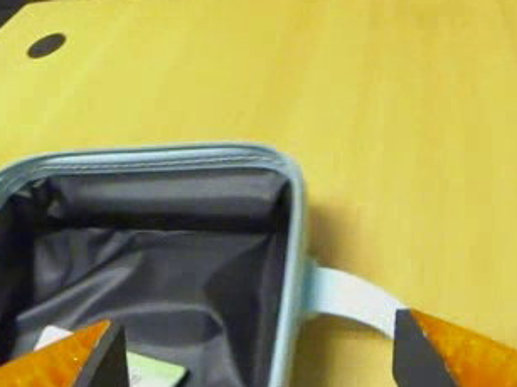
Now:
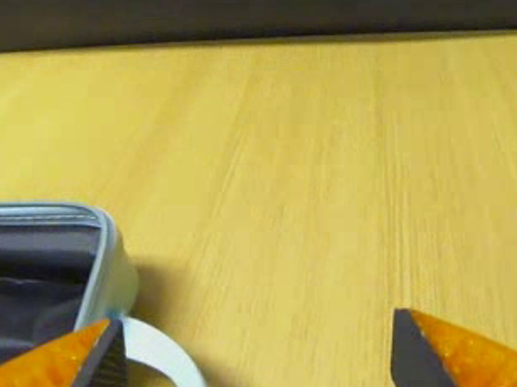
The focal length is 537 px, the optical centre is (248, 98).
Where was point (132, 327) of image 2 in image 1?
[317, 279]
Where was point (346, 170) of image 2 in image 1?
[494, 100]
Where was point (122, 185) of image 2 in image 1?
[256, 122]
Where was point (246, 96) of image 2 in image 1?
[374, 28]
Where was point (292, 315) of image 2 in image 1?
[469, 249]
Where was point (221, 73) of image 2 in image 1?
[341, 6]
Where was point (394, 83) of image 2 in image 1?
out of view
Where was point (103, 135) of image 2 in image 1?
[228, 73]
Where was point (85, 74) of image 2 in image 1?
[192, 13]
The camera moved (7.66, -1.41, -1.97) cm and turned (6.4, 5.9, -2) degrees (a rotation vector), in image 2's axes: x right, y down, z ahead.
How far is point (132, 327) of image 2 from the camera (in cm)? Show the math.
Match in image 1: (317, 279)
Lens distortion: too large to triangulate
Depth ≈ 28.8 cm
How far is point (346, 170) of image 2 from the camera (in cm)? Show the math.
Match in image 1: (494, 100)
Lens distortion: too large to triangulate
Depth ≈ 45.3 cm
